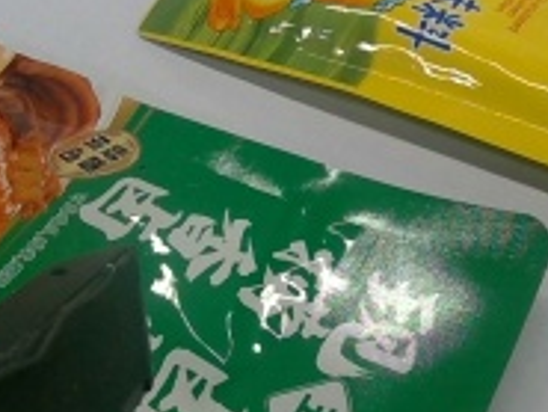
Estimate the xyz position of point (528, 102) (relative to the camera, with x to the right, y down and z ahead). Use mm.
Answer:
(74, -30, 178)

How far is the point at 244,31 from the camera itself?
0.232 metres

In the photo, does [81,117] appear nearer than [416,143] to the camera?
No

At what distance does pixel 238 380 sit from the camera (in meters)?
0.149

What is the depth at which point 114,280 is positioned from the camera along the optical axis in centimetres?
8.4

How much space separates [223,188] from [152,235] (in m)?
0.023

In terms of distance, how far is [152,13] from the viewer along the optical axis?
26.1 centimetres

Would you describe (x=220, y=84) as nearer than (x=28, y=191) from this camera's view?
No

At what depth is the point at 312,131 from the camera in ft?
0.677

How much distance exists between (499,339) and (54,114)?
15.9 cm

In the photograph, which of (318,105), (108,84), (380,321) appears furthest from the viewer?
(108,84)

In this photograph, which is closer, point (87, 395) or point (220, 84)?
point (87, 395)

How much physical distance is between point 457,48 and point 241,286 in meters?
0.099

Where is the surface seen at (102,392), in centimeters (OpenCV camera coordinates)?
(-2.0, 2.2, 8.1)

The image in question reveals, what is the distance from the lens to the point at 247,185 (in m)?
0.186

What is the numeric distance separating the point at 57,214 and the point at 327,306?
0.264 feet

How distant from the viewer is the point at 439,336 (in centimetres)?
14.0

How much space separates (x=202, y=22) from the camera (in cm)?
24.3

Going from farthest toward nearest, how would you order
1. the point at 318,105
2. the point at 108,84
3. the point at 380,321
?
the point at 108,84 > the point at 318,105 > the point at 380,321

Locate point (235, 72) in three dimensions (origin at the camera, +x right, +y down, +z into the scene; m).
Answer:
(-0.012, -0.046, 0.233)

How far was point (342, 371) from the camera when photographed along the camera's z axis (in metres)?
0.143

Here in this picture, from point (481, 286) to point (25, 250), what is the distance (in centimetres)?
11.8
